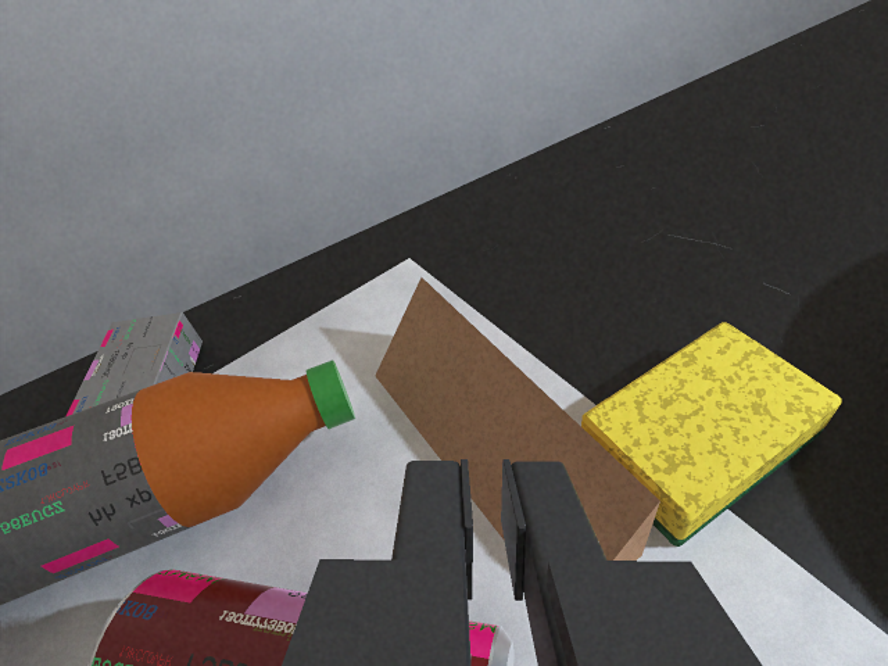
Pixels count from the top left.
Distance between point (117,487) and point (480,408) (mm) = 150 millimeters
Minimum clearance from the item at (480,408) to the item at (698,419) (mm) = 13 millimeters
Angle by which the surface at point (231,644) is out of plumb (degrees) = 85 degrees
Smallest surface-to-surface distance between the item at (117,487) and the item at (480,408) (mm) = 28 millimeters
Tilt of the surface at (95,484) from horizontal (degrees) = 40 degrees
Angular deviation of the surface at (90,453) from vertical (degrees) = 72 degrees
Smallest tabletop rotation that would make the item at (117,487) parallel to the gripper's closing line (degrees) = 22 degrees
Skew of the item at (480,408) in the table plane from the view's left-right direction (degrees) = 56 degrees
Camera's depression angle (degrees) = 47 degrees
